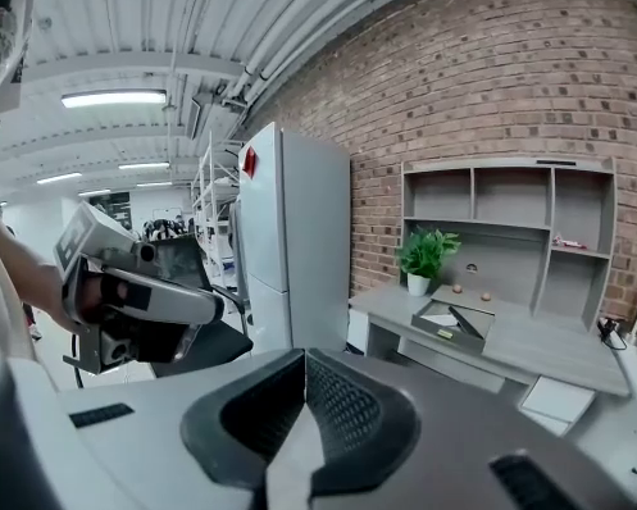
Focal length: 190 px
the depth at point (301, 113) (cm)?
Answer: That's 155.7 cm.
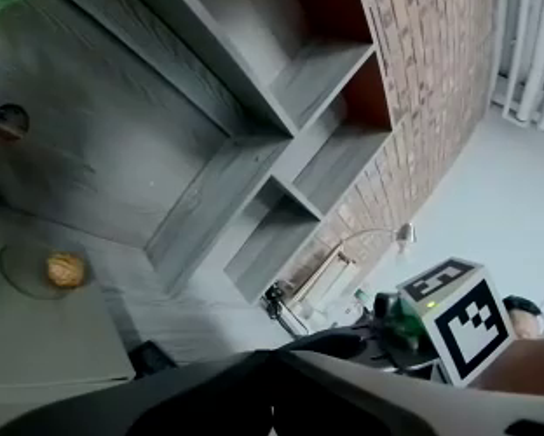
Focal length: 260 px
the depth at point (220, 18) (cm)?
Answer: That's 34.2 cm.
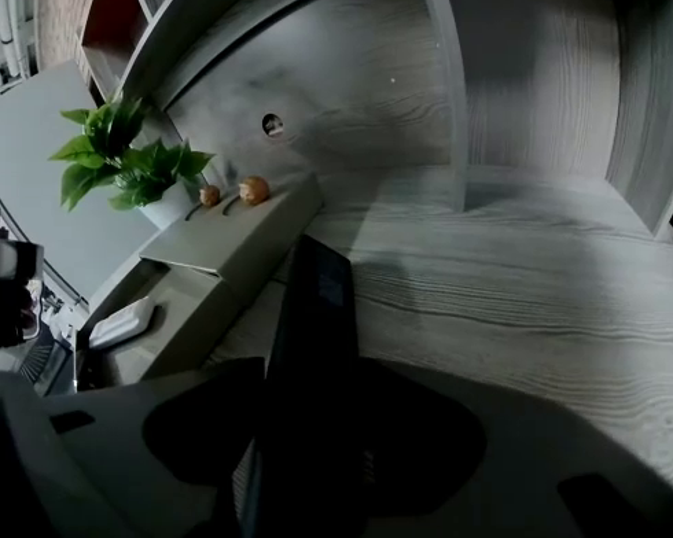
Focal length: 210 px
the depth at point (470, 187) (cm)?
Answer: That's 22.7 cm.
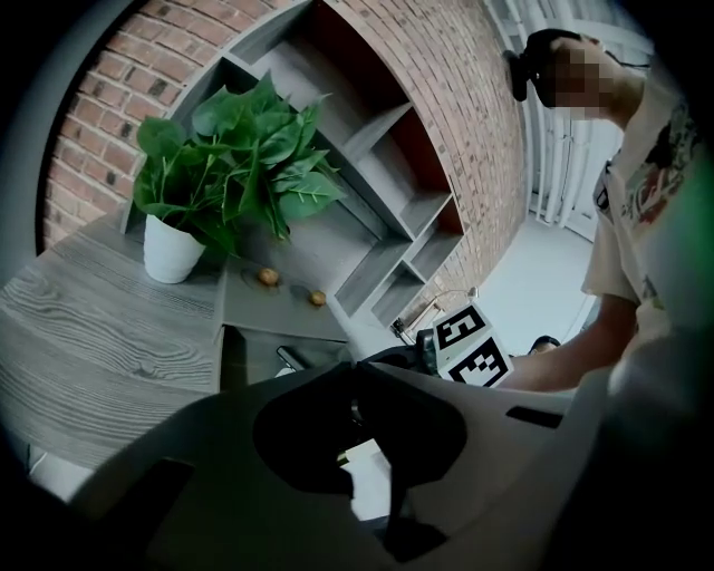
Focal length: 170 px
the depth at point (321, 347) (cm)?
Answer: That's 30.9 cm.
